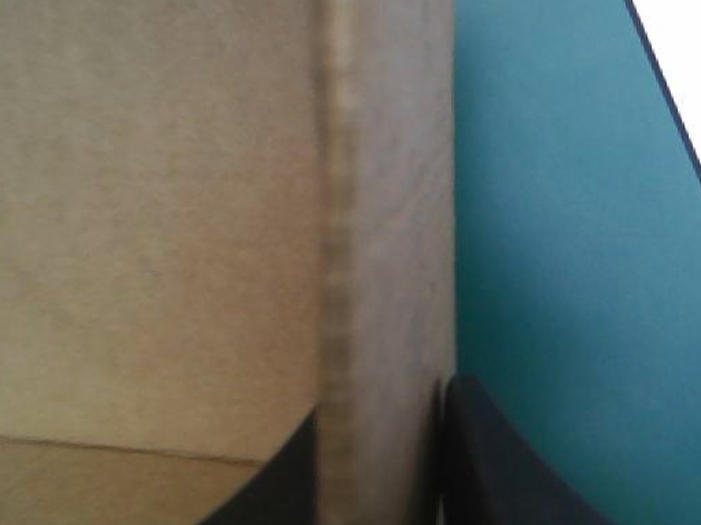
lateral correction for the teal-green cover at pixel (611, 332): right
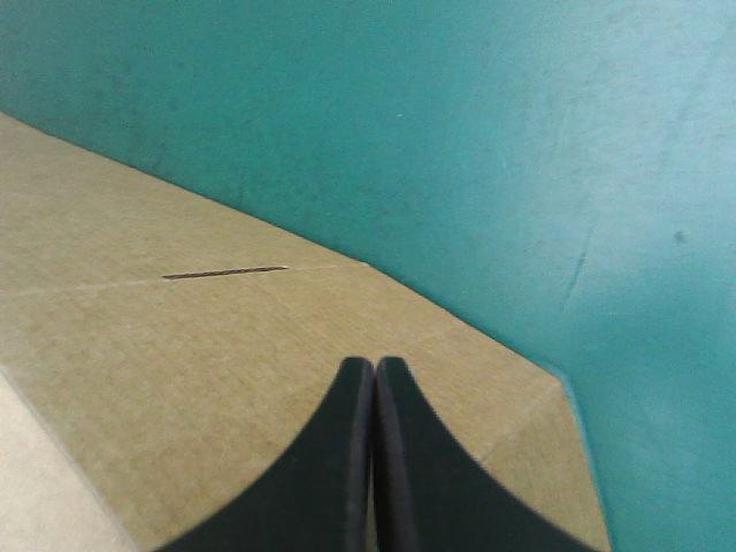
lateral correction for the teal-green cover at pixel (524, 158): right
